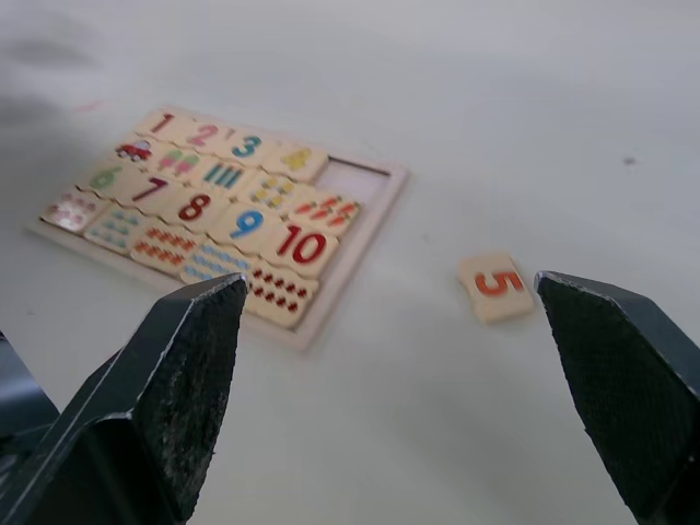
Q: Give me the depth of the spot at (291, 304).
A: 211mm
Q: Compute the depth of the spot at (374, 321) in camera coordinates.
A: 202mm
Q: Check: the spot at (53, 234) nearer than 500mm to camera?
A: Yep
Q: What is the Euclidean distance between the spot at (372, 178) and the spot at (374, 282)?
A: 75mm
